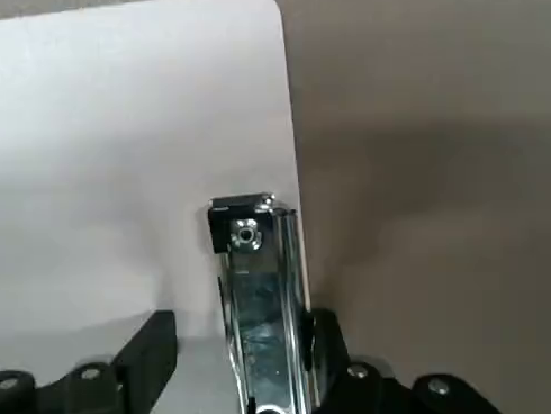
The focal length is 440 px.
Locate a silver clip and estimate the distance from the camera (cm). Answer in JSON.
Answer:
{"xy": [258, 329], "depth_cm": 14.4}

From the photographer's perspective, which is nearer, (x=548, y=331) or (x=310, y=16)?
(x=310, y=16)

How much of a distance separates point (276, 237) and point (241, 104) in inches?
1.68

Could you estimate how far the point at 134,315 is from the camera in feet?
0.497

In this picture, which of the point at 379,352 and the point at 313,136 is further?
the point at 379,352

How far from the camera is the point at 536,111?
0.134 m

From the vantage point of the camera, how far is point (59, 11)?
124mm

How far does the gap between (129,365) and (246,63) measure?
9.0 cm

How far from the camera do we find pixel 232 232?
5.41 inches

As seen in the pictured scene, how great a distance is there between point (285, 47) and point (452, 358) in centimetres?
12.1

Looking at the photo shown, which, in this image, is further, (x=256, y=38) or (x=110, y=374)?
(x=256, y=38)

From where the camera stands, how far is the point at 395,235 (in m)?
0.145

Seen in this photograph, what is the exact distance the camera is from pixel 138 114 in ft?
0.435

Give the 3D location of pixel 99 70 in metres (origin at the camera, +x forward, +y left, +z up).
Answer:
(0.129, 0.053, 0.041)

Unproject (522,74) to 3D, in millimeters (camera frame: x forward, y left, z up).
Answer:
(130, -74, 40)

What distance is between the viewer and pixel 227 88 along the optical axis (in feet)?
0.429

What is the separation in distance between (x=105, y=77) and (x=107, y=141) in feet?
0.064

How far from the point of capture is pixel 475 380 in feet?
0.526
